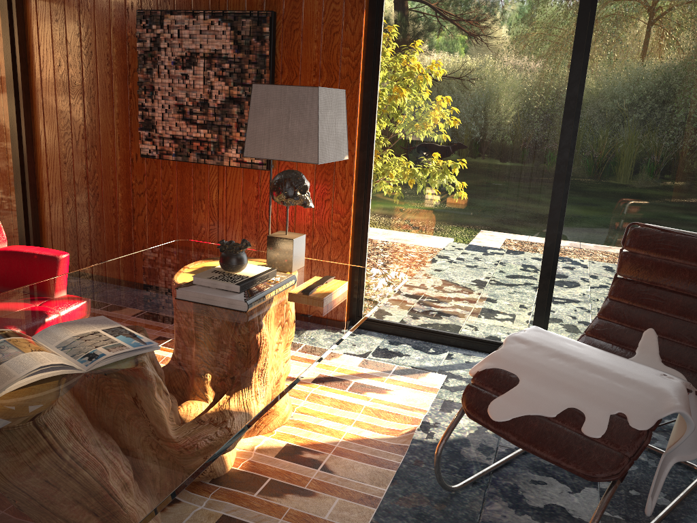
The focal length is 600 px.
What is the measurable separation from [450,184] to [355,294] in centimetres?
130

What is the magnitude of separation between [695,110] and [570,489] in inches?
73.6

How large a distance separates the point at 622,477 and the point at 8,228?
424 cm

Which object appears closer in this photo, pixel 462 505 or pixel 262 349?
pixel 262 349

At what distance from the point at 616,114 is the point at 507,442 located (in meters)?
1.69

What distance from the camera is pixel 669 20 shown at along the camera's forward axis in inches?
111

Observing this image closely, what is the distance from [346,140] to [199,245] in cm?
87

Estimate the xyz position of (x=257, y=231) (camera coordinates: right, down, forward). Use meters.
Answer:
(-0.56, -0.19, 3.69)

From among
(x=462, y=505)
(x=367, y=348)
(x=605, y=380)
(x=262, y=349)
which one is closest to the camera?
(x=262, y=349)

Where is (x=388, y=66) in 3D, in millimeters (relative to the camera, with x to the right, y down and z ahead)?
(219, -1056, 3270)

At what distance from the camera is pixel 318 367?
3.09 m

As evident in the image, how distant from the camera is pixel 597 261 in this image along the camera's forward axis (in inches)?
124

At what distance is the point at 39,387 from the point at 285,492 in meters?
0.99

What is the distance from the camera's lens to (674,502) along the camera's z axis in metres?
2.13

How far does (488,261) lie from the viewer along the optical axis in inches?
130

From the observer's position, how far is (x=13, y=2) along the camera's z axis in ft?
12.8

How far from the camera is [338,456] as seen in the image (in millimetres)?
2323

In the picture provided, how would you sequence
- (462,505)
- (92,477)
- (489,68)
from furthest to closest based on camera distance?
(489,68)
(462,505)
(92,477)

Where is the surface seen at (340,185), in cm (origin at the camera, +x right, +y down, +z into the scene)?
(-4, -43, 343)

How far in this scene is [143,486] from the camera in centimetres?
107

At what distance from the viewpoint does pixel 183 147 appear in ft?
12.1

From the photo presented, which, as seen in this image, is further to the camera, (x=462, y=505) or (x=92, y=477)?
(x=462, y=505)

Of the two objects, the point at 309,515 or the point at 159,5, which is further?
the point at 159,5
